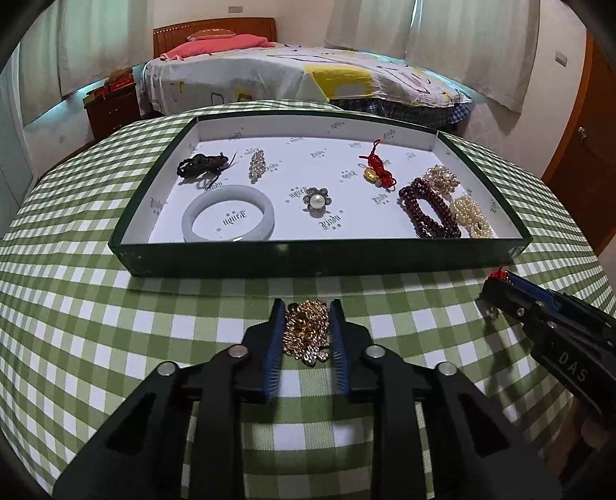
1. How far off is point (279, 106) from whoever took this picture in cm? Digits only.
36.2
2. What distance is point (429, 347) from the camera at in cm? Digits only.
11.7
3. Which one's nearer, point (356, 100) or point (363, 215)?
point (363, 215)
4. Can you tell how far point (181, 245) is from the camera in cm? Digits only.
10.7
5. Point (122, 326) closer than 20 cm to the lens?
yes
6. Could you estimate how far point (183, 267) is from the camera in cm? Digits only.
12.3
